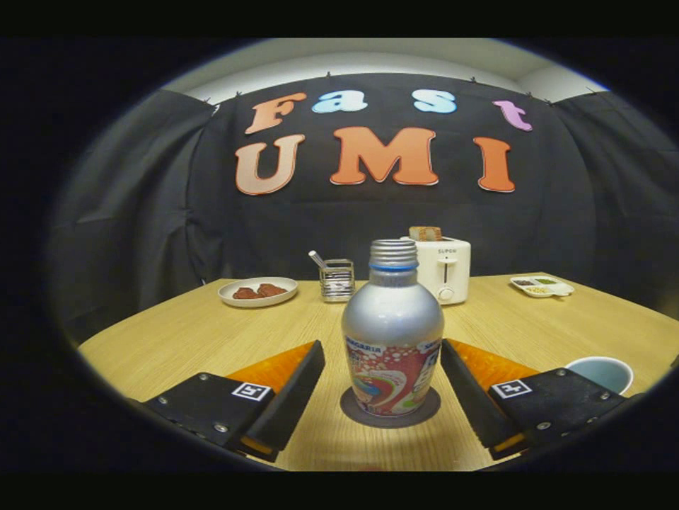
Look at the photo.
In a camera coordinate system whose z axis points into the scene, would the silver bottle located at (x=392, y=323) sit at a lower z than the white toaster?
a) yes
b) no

a

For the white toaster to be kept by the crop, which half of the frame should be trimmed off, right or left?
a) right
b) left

b

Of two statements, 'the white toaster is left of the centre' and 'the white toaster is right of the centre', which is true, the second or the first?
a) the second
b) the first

a

